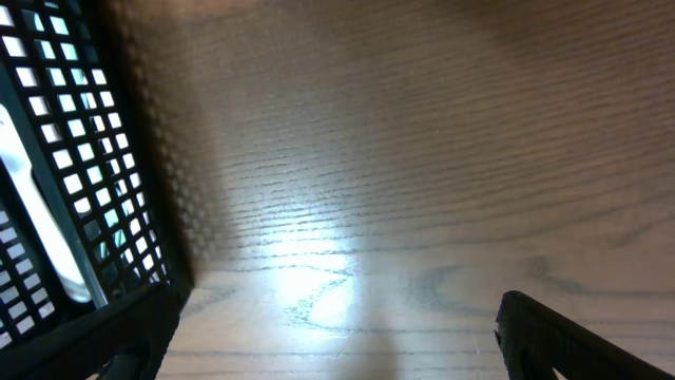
- fingertips to the black basket at (64,96), forward component along the gripper's axis only?
- Something like 9.5 cm.
- Should the TCP slide left or right to align with the black basket at (64,96)?
- It's left for the black basket at (64,96).
